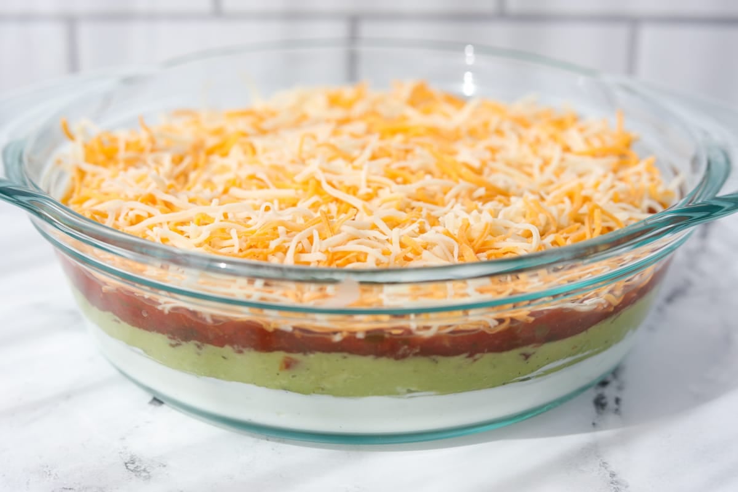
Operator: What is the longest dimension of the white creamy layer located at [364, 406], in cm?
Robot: 17.4 centimetres
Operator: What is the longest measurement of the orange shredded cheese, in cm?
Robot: 24.1 centimetres
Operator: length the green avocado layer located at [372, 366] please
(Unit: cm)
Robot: 18.7 centimetres
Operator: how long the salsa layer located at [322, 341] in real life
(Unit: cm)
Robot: 18.8 centimetres
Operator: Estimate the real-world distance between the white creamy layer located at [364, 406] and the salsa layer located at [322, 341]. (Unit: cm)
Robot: 3.0 centimetres
